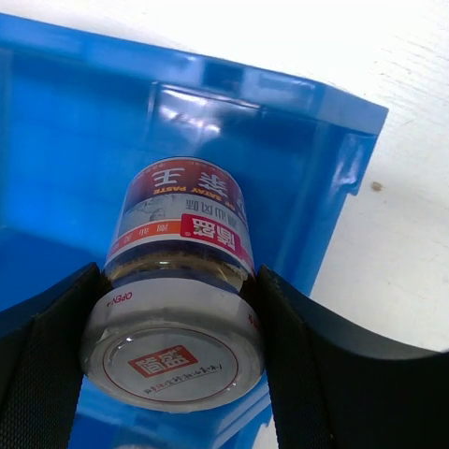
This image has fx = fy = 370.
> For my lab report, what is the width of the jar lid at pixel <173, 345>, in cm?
5.1 cm
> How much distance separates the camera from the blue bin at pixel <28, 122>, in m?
0.253 m
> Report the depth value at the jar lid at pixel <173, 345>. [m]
0.101 m
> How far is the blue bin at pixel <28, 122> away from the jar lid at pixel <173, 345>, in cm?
21.5 cm
